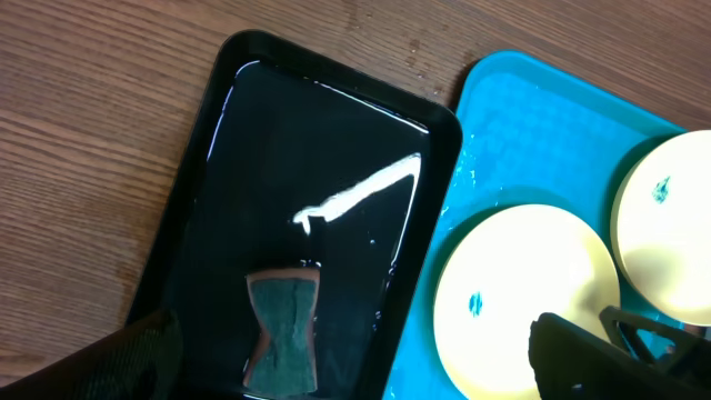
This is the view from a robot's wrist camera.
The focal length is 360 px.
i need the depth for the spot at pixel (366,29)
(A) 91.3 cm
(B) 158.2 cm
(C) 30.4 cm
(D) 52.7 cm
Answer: C
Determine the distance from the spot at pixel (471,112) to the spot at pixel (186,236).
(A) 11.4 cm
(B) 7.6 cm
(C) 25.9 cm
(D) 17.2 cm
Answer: C
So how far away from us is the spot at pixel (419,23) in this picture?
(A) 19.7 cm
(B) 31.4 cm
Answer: B
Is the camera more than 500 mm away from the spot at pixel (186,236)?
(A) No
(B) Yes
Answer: A
